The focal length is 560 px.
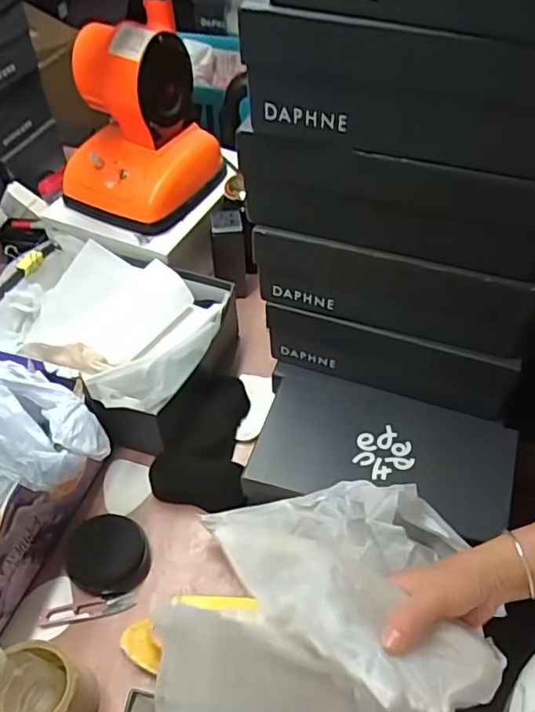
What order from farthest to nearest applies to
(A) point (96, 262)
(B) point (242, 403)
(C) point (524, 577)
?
(A) point (96, 262), (B) point (242, 403), (C) point (524, 577)

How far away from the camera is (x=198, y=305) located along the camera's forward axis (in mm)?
848

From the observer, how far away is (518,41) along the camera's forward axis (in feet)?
1.423

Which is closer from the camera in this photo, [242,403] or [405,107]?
[405,107]

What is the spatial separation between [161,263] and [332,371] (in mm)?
302

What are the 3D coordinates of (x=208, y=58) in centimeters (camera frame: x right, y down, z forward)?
(-11.0, -57.1, 129.1)

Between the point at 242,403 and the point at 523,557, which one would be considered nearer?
the point at 523,557

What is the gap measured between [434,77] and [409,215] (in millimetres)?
111

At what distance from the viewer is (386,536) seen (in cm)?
47.0

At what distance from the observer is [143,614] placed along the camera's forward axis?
1.962 ft

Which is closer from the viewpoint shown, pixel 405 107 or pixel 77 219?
pixel 405 107

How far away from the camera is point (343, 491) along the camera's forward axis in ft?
1.796

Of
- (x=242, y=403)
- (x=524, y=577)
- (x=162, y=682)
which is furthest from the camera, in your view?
(x=242, y=403)

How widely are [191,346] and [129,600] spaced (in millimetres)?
325

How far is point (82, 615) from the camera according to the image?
606 mm

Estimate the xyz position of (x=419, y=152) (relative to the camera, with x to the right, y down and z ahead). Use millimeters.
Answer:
(131, -163, 510)

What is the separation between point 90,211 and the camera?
911 mm

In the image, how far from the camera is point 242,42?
0.499 metres

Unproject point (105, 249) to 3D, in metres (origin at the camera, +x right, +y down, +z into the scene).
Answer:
(-0.227, -0.137, 0.875)

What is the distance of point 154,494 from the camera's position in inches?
27.63

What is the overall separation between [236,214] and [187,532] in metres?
0.472

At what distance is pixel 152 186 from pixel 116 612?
0.596 m

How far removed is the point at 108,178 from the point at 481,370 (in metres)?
0.586
